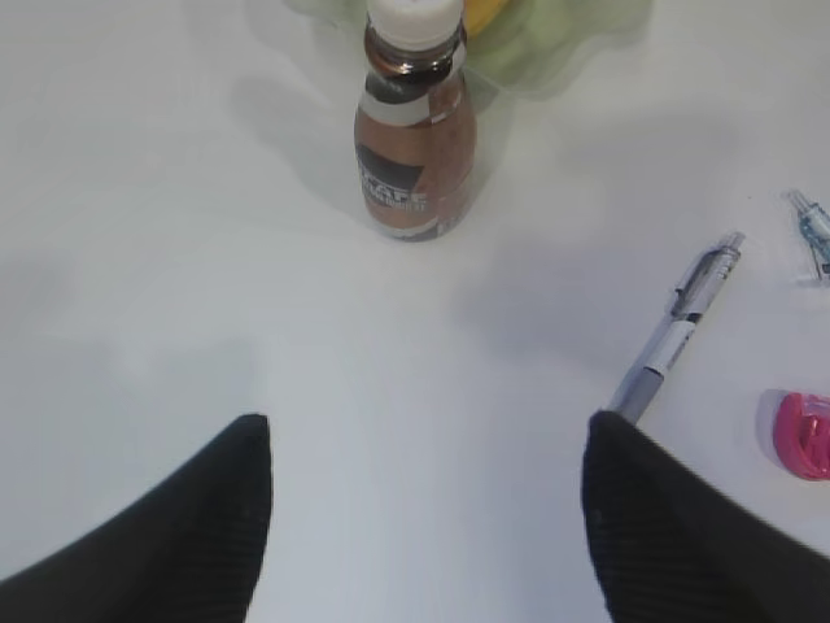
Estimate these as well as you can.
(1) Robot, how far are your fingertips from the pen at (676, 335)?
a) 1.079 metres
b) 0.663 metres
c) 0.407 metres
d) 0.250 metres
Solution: d
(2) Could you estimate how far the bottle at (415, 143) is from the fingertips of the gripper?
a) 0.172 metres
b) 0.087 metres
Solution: a
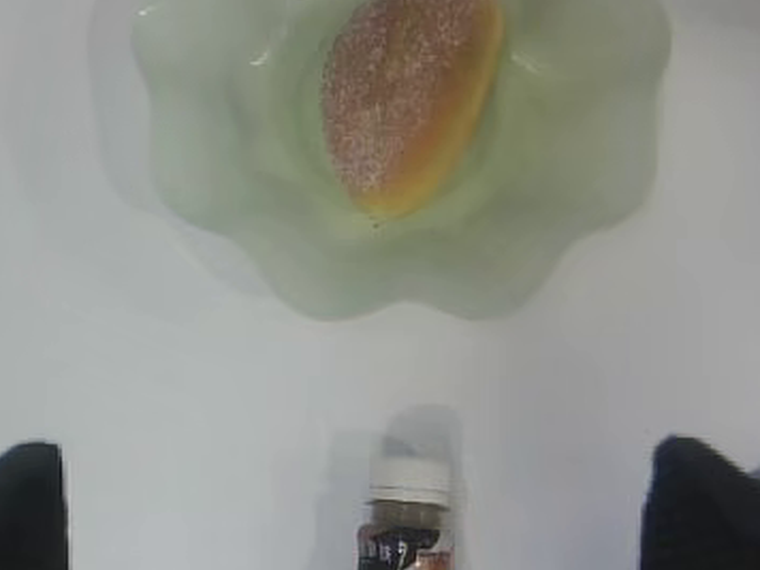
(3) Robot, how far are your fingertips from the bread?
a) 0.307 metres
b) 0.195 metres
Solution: a
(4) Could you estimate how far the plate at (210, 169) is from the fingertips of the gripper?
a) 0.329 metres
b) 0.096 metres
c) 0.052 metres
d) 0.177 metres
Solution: a
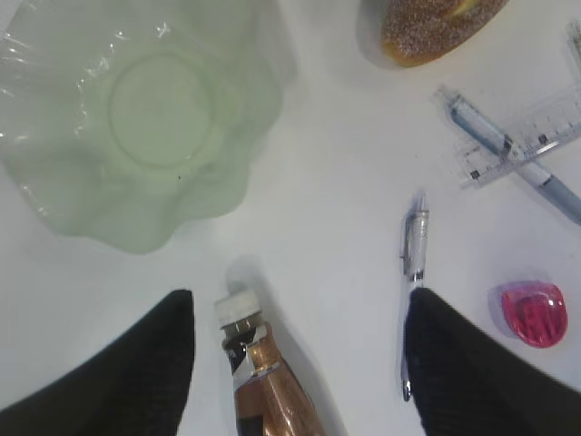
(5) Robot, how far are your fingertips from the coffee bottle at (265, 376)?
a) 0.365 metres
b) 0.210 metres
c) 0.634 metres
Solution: b
